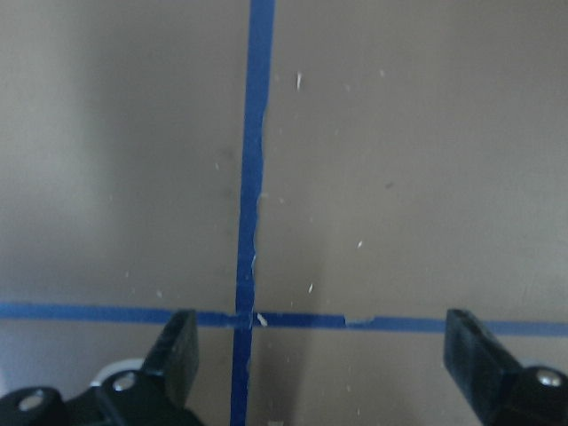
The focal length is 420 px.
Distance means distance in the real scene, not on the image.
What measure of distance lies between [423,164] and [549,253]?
0.292ft

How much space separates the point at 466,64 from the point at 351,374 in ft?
0.580

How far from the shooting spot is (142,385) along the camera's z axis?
0.097m

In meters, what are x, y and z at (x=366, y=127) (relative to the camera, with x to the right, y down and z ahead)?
(0.034, -0.039, 0.190)

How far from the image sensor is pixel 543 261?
0.221 m

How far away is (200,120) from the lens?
0.186m

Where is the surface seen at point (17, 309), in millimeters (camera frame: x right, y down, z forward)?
(-145, 52, 218)

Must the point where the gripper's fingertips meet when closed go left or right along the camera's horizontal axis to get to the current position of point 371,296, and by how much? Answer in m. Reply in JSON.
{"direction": "right", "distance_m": 0.032}

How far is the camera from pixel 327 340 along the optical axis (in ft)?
0.769

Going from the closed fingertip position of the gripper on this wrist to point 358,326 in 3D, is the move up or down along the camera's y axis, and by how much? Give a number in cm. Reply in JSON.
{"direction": "down", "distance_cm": 2.5}

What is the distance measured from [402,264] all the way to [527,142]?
0.276 ft

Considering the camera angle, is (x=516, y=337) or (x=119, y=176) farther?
(x=516, y=337)

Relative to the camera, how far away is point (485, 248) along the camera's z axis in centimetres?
21.7

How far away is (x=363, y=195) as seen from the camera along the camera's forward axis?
0.203m

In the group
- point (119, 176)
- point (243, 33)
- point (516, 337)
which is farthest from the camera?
point (516, 337)

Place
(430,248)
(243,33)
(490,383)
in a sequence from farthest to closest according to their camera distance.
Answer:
(430,248)
(243,33)
(490,383)

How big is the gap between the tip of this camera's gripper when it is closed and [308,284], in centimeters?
6.1

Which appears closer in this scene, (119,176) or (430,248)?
(119,176)

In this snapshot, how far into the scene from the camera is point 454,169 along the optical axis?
0.200 meters

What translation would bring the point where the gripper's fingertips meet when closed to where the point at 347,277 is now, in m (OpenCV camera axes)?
(0.018, -0.004, 0.060)

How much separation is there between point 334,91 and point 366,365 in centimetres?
15.6

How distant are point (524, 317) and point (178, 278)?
19.3 cm

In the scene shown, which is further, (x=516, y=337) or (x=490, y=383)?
(x=516, y=337)

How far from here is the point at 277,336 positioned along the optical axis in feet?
0.761

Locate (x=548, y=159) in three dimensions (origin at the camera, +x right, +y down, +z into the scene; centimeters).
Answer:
(12.4, -2.5, 20.0)

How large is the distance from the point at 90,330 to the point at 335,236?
14.1 centimetres

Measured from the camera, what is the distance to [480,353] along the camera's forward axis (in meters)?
0.115
